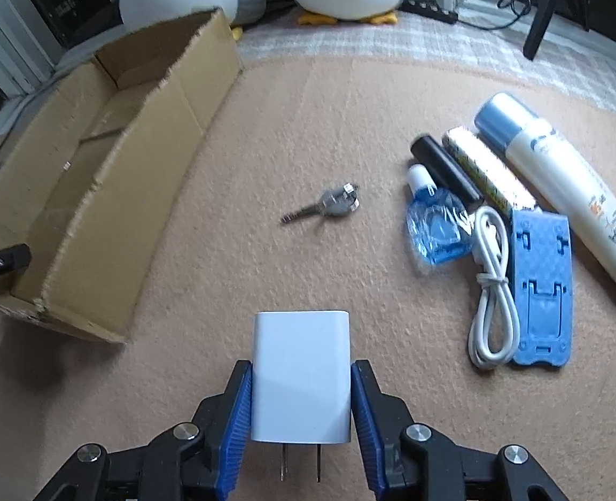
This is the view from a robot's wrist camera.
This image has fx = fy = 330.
Tell me whether the blue phone stand at (539, 281) is closer to the camera than the surface at (347, 21).
=> yes
Tell me whether the white wall charger at (299, 372) is closer to the camera than the white bottle at (567, 191).
=> yes
Tell me whether the surface at (460, 290) is closer to the camera than the surface at (313, 81).
=> yes
Measured from the camera, is the blue dropper bottle at (434, 223) farther than the surface at (298, 387)?
=> yes
How far back from the lens is the key at (324, 207)?
=> around 17.9 cm
Estimate how far from the lens the black tube at (447, 169) is.
=> around 16.7 cm
How far off is the patterned tube at (486, 169) from whoever took this picture?
=> around 16.8 cm
does the camera sit more than 7 cm from the surface at (116, 160)
=> yes
